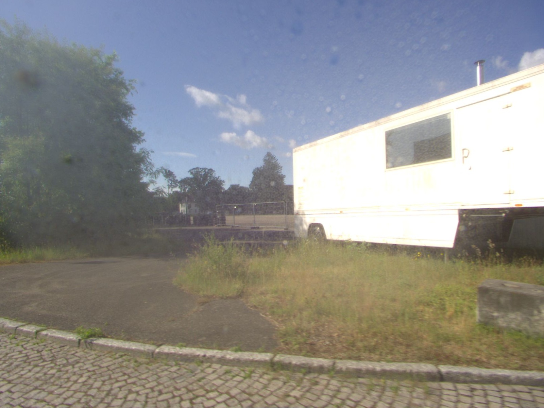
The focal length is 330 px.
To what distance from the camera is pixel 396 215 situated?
28.4 ft

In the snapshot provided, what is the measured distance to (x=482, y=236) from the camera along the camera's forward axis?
9.07 m

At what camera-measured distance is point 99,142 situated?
13.8 m

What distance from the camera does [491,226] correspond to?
347 inches

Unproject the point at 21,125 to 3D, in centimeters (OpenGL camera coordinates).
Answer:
(-909, 275, -1230)

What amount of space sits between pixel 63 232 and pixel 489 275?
42.1ft

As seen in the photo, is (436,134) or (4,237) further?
(4,237)

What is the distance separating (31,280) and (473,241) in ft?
33.0

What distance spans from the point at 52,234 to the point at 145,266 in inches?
204

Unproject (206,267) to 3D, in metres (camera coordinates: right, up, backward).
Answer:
(-1.31, -1.22, -6.66)

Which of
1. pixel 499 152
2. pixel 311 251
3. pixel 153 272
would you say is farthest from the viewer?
pixel 311 251

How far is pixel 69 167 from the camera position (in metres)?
12.8

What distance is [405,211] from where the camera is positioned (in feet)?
27.6

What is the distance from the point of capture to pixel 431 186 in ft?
25.6

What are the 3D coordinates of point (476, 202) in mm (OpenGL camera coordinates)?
(4251, 20, -6880)

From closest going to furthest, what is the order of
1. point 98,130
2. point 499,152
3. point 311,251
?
point 499,152 < point 311,251 < point 98,130

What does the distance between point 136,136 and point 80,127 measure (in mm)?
9529

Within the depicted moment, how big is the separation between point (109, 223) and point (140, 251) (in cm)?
188

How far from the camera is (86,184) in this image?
13.3m

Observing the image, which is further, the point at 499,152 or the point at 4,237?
the point at 4,237

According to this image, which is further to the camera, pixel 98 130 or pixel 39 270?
pixel 98 130

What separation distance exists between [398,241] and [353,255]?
120cm

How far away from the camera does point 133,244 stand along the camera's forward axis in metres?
12.4
